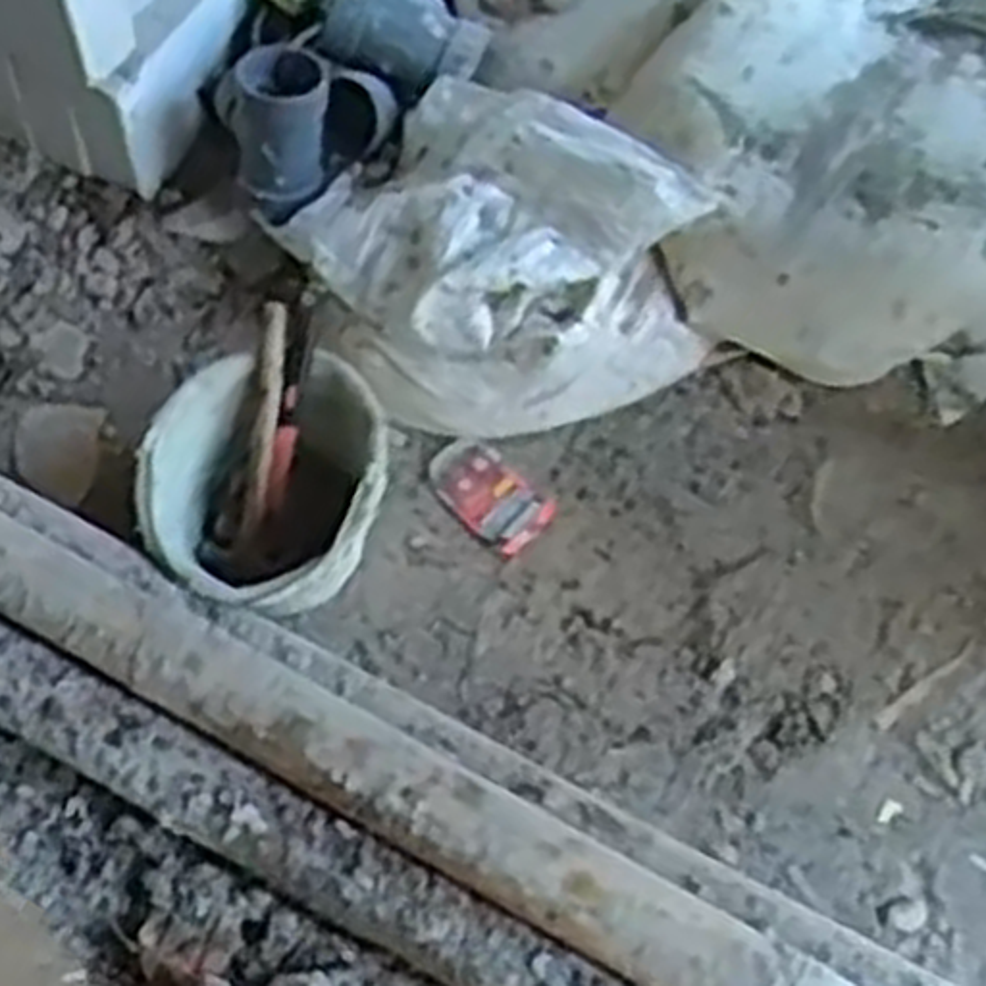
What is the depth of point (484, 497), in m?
1.546
